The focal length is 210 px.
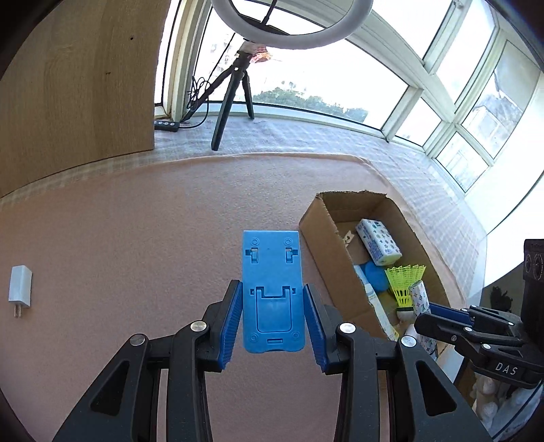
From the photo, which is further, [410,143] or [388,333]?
[410,143]

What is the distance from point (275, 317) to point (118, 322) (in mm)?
165

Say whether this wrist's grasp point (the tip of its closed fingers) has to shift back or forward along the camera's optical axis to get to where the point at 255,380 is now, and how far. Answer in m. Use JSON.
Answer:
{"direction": "forward", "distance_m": 0.035}

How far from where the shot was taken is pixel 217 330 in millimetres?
77

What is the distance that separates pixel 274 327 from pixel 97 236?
0.24 metres

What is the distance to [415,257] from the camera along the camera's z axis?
28.4 centimetres

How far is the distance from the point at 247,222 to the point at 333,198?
0.397 feet

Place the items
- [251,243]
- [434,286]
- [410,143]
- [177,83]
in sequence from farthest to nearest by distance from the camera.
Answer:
[410,143] > [177,83] > [434,286] > [251,243]

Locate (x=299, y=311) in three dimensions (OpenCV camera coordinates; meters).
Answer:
(0.015, 0.046, 0.115)

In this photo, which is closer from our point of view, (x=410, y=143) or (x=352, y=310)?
(x=352, y=310)

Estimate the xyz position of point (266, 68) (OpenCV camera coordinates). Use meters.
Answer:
(-0.019, -0.430, 0.426)

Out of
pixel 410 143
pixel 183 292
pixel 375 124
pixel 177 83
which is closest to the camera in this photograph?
pixel 183 292

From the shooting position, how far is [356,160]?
1.685 ft

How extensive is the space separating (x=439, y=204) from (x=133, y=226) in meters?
0.92

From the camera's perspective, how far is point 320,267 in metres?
0.26

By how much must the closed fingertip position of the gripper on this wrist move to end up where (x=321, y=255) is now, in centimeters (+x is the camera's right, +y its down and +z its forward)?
(6.0, -0.5, 12.4)

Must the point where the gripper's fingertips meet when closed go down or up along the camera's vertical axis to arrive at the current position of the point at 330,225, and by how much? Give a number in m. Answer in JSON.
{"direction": "up", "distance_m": 0.042}

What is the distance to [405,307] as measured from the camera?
239 mm

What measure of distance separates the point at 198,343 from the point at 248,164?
323 mm

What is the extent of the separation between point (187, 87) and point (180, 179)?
0.716 ft

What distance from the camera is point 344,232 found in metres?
0.32

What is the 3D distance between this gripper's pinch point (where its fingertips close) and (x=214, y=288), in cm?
10.5

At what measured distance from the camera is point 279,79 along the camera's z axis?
468mm

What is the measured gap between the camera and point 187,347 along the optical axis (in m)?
0.07

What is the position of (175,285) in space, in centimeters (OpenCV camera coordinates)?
(-10.2, 5.6, 19.8)

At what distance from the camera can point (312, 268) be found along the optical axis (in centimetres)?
26.6

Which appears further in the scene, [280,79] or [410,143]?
[410,143]
